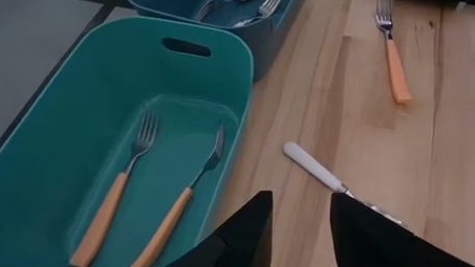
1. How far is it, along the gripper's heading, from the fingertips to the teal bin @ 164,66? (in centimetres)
32.9 centimetres
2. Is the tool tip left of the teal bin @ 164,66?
no
